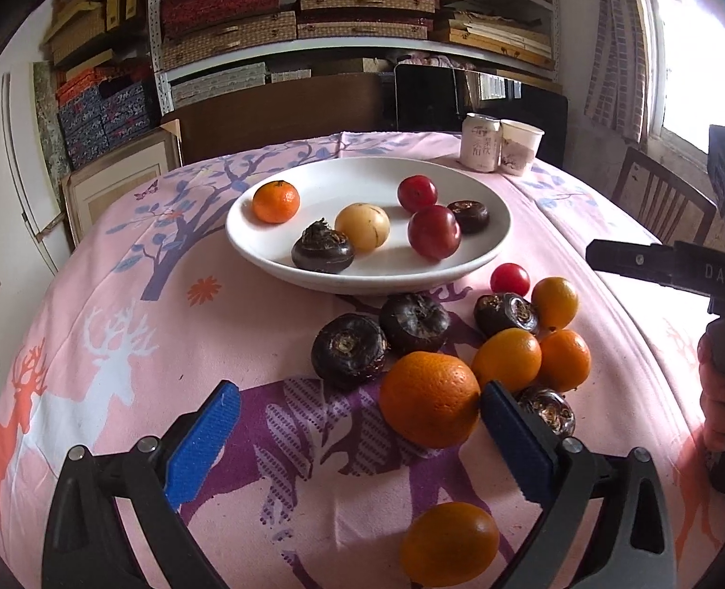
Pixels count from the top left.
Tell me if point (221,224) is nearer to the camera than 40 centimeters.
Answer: yes
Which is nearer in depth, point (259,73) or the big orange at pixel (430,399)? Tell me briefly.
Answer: The closer one is the big orange at pixel (430,399).
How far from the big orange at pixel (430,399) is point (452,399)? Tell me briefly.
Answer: roughly 0.9 centimeters
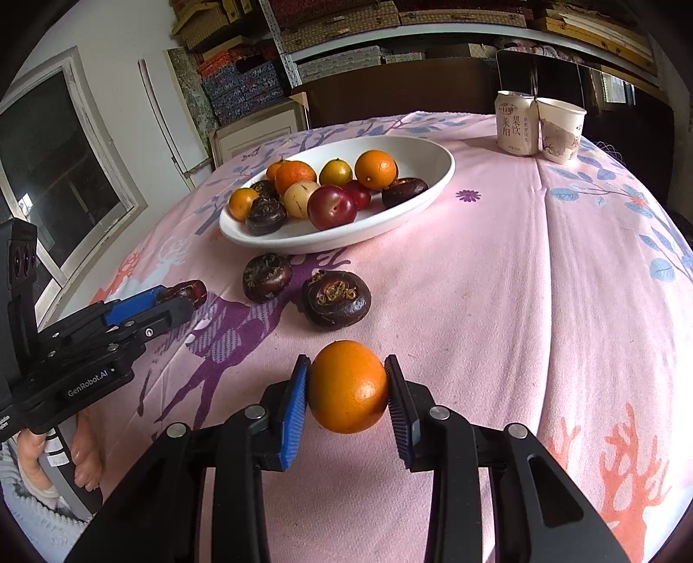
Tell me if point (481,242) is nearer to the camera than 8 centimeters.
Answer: no
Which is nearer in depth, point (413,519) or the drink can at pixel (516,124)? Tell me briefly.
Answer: The closer one is point (413,519).
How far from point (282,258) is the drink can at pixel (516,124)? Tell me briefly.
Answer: roughly 34.0 centimeters
